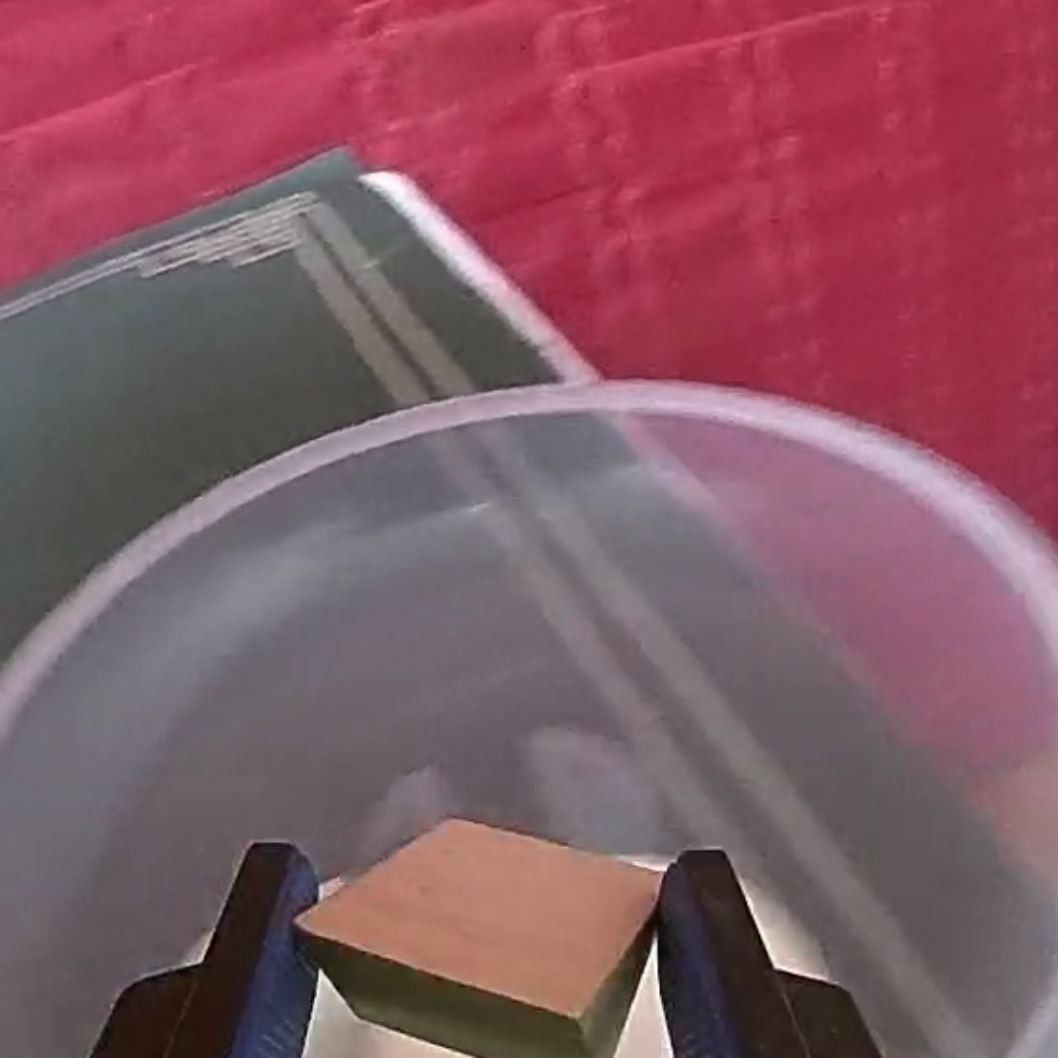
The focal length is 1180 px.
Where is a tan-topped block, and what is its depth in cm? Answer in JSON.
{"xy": [479, 952], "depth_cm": 11.0}
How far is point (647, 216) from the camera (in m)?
0.621
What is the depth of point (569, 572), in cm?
28.3
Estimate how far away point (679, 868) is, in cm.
11.3
